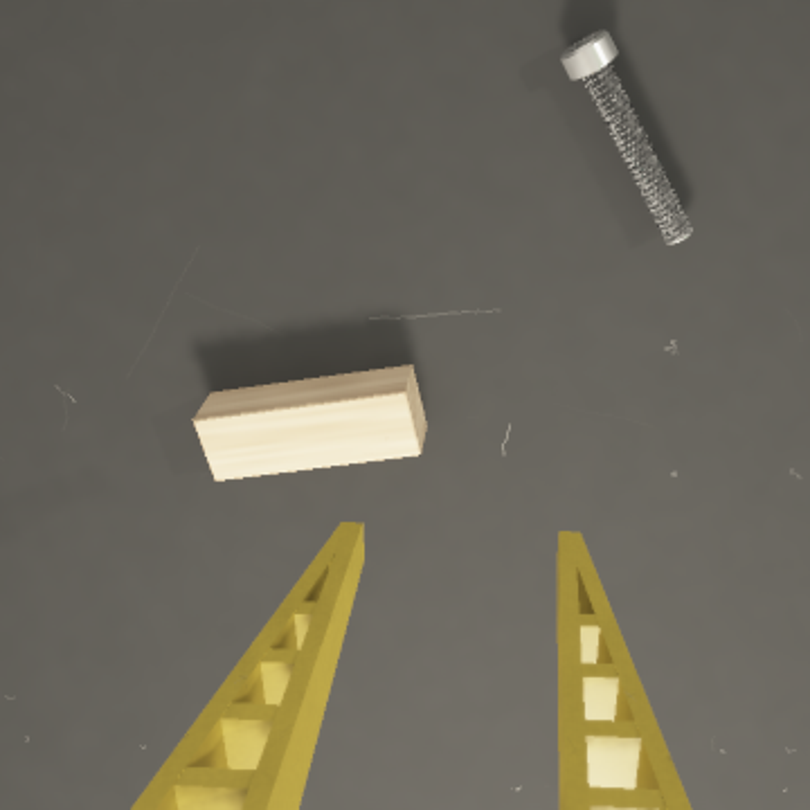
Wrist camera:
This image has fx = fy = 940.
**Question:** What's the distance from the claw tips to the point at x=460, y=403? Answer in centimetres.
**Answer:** 12.2 cm

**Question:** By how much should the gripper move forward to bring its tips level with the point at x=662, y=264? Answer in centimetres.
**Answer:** 11.6 cm

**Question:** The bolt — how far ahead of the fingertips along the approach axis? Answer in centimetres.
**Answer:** 10.6 cm

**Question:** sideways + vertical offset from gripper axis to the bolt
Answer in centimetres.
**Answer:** right 3.2 cm, then up 4.5 cm

